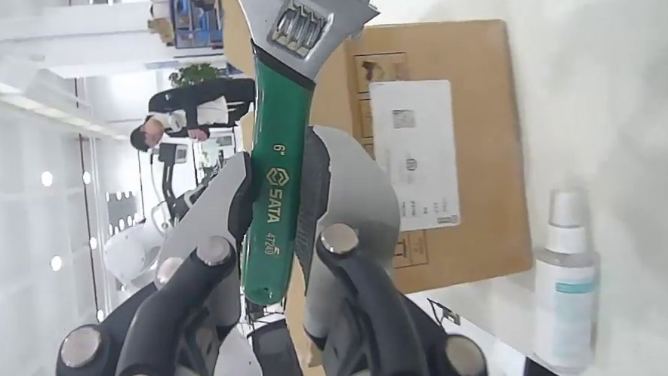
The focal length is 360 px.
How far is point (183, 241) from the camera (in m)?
0.09
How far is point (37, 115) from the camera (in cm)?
634.6
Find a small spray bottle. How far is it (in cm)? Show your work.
Position in the image: (567, 263)
Edge pixels: (535, 281), (597, 281)
Size in pixels = 597 - 535 = 62 px
Actual size ≈ 4.3 cm
Depth = focal length * actual size / size in pixels = 360 * 4.3 / 62 = 25.0 cm
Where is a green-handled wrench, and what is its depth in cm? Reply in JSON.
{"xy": [299, 13], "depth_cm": 10.1}
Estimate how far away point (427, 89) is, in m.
0.31
